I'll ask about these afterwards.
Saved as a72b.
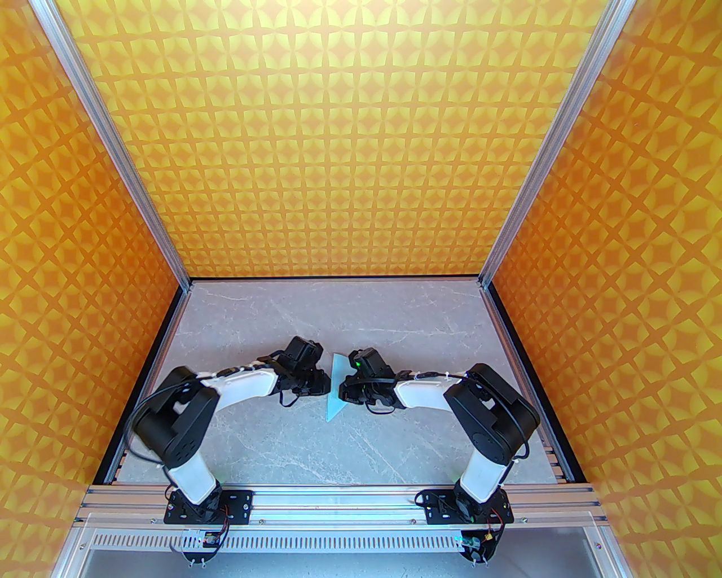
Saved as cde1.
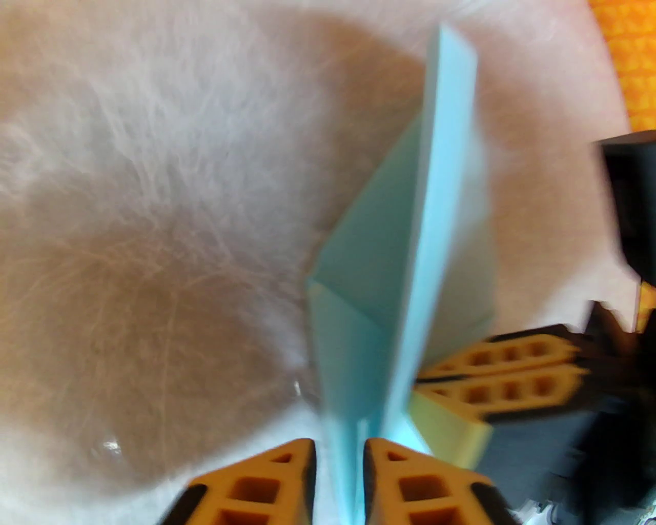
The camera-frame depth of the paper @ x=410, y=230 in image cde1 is 119 mm.
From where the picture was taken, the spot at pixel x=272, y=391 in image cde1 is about 102 mm away.
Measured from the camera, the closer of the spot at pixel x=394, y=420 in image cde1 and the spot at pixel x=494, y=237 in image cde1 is the spot at pixel x=394, y=420 in image cde1.
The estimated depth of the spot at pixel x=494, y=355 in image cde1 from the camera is 120 mm.
